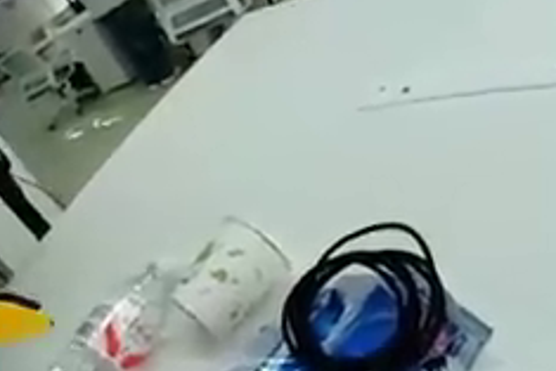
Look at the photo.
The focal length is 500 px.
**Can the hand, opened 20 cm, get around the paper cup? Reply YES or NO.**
YES.

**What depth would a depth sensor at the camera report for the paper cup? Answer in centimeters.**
37.2

